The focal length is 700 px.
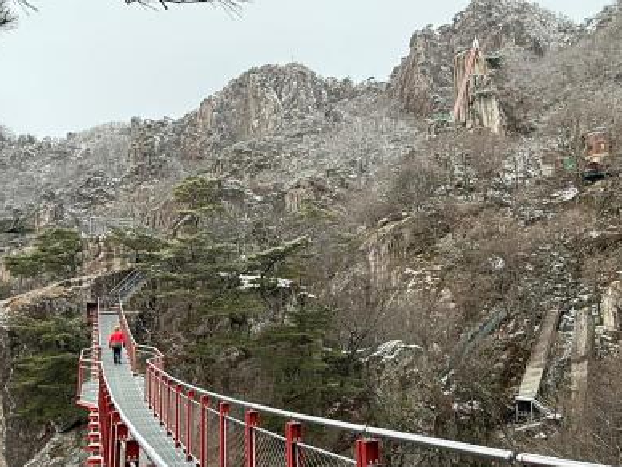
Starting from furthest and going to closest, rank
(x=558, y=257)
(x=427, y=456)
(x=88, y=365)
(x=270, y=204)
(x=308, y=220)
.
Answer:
(x=270, y=204)
(x=308, y=220)
(x=558, y=257)
(x=88, y=365)
(x=427, y=456)

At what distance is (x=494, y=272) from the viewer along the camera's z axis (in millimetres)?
32230

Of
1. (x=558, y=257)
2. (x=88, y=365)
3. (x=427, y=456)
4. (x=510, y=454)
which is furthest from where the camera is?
(x=558, y=257)

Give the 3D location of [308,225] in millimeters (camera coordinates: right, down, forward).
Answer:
(-98, -439, 38370)

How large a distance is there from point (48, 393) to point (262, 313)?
8593 mm

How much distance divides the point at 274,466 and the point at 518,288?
88.4ft

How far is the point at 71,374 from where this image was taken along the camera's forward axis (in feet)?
92.7

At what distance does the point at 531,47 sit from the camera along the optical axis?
77.3 metres

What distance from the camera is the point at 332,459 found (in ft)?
16.4

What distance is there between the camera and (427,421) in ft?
78.4

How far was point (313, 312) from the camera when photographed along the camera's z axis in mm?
24817

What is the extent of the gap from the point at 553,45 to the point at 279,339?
65.2 meters

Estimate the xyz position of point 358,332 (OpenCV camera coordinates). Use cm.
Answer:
(194, 404, 2830)

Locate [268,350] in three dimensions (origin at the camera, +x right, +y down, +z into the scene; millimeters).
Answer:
(-1468, 4119, 24793)

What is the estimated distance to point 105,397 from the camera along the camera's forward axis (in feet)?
34.4

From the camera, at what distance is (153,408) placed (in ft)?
52.8

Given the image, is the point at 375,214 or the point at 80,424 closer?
the point at 80,424

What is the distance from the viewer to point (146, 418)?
50.4 feet

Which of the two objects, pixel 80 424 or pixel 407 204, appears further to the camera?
pixel 407 204

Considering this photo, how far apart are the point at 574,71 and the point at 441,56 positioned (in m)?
18.9

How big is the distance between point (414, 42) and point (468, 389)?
198ft

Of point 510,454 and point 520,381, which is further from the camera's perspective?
point 520,381

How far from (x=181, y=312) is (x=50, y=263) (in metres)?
8.73
